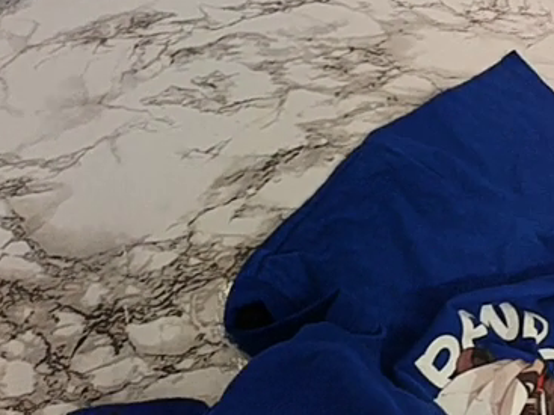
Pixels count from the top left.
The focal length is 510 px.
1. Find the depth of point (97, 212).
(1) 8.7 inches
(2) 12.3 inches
2
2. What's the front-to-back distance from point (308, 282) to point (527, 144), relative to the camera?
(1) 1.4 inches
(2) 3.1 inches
2
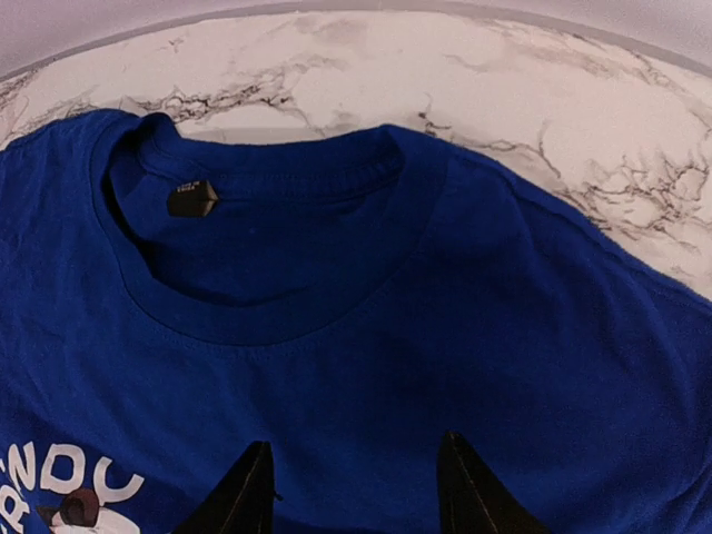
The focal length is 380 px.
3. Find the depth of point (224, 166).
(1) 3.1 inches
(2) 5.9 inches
2
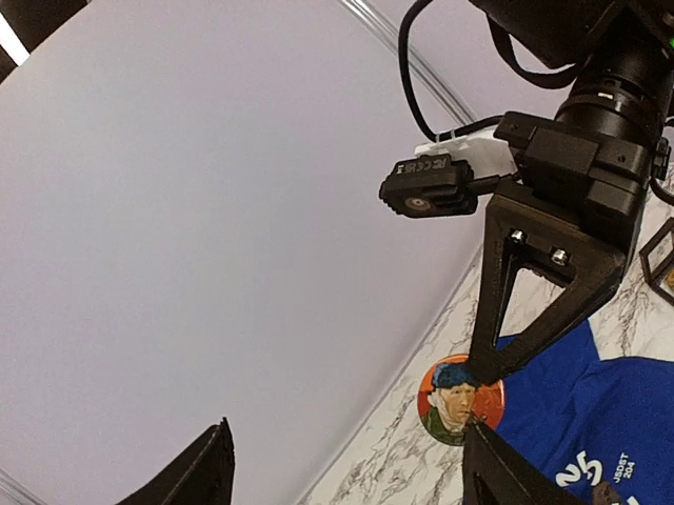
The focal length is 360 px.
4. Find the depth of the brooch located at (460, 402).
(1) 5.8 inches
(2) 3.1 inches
1
